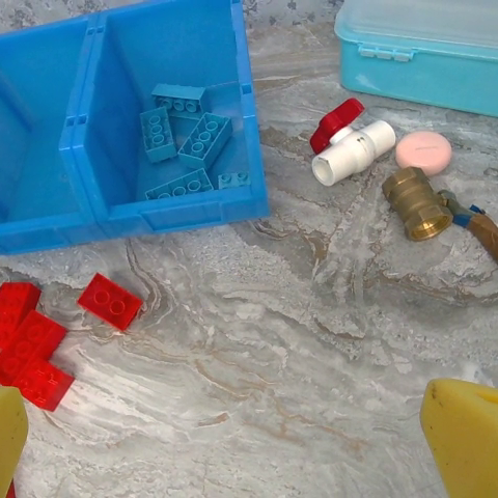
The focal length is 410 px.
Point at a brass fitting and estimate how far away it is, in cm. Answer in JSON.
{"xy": [410, 194], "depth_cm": 34.0}
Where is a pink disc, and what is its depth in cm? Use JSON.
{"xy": [421, 149], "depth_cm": 37.6}
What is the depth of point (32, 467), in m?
0.316
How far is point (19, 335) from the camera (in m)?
0.354
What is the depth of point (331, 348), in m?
0.320
